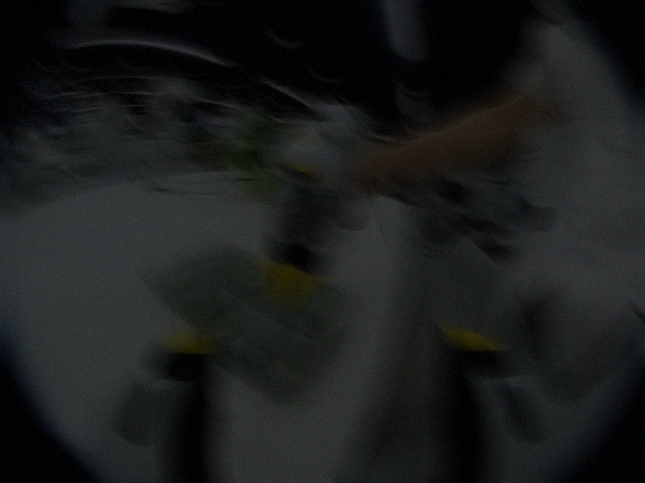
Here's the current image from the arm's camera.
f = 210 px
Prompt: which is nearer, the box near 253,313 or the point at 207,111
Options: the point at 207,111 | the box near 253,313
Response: the box near 253,313

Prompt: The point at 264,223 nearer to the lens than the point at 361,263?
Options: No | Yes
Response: No

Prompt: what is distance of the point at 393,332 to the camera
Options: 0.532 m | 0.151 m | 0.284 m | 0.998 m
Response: 0.284 m

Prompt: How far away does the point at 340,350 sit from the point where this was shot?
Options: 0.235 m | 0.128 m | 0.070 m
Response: 0.235 m

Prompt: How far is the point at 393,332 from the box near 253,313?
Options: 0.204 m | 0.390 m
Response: 0.204 m

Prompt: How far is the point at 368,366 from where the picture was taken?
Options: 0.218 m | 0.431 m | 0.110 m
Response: 0.218 m

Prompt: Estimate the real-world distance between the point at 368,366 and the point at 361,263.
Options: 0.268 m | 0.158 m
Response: 0.268 m

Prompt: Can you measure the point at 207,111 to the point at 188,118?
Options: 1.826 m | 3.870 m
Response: 1.826 m

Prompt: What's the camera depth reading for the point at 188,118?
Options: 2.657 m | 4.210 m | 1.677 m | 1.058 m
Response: 2.657 m

